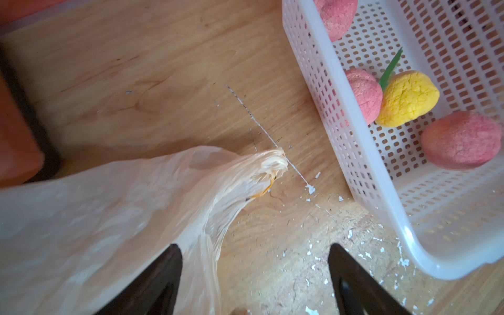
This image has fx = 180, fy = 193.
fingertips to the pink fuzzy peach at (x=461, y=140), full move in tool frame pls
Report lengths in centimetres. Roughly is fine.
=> 25 centimeters right, 0 centimeters up, 13 centimeters forward
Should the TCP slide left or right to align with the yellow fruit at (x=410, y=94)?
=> right
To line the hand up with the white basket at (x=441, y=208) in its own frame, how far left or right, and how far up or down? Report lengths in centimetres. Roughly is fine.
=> 21 centimeters right, 5 centimeters down
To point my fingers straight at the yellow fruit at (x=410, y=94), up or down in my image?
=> up
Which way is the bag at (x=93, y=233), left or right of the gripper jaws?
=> left
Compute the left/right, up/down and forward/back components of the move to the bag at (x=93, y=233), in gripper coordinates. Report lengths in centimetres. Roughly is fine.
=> 15 centimeters left, 5 centimeters down, 5 centimeters forward
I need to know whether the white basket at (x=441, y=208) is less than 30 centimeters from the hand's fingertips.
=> yep
